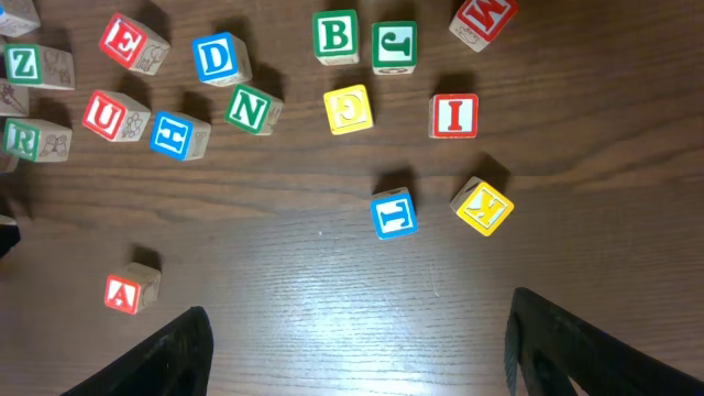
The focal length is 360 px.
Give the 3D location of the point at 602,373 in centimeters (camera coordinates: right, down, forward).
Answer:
(4.4, 3.1, 6.1)

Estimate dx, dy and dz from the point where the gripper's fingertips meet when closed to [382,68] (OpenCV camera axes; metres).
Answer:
(0.024, -0.124, 0.154)

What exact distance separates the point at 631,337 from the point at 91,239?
0.479m

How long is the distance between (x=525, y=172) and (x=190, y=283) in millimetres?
303

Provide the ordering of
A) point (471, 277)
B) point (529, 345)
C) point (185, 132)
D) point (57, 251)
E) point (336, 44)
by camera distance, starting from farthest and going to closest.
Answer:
point (57, 251) → point (471, 277) → point (185, 132) → point (336, 44) → point (529, 345)

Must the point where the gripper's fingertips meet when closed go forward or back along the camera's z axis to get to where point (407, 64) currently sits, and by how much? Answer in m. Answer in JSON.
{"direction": "forward", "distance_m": 0.150}

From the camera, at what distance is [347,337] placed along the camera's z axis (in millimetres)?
319

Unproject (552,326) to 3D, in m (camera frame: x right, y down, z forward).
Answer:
(0.043, 0.027, 0.075)

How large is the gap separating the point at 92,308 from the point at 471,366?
357 mm

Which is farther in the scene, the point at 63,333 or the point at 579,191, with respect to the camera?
the point at 63,333

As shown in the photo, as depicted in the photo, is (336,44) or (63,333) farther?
(63,333)

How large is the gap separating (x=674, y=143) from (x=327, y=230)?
0.898ft

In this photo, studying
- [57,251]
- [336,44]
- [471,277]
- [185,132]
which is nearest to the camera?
[336,44]

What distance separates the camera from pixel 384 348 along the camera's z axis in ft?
1.039

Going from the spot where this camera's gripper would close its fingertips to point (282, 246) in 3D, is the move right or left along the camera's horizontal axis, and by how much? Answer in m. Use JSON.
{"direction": "left", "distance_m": 0.057}

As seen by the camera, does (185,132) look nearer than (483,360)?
Yes

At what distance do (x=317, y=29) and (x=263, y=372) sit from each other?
300 mm

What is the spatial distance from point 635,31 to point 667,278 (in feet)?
0.632

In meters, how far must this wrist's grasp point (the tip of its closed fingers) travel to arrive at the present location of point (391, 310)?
0.228

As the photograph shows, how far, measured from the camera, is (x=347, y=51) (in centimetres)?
24.7

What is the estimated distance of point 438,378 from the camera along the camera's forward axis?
0.317m

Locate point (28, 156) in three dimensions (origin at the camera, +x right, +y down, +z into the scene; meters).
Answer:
(-0.260, -0.032, 0.287)

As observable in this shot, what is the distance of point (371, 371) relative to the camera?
0.322 m

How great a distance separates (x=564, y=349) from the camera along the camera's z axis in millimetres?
71

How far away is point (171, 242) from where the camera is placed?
0.320 m

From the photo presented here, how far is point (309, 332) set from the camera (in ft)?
1.054

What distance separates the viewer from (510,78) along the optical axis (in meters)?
0.269
